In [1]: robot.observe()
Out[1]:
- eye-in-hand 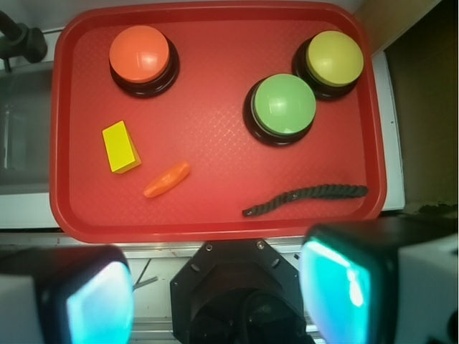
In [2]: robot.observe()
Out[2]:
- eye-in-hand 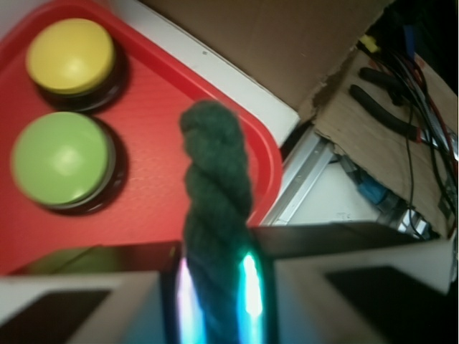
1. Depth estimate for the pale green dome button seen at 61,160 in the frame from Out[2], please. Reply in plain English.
About 0.166 m.
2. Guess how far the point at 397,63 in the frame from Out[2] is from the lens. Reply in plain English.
About 0.233 m.
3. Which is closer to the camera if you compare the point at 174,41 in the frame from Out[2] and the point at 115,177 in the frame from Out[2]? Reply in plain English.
The point at 115,177 in the frame from Out[2] is the nearer one.
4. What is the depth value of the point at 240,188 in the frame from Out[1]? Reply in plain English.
It's about 0.292 m away.
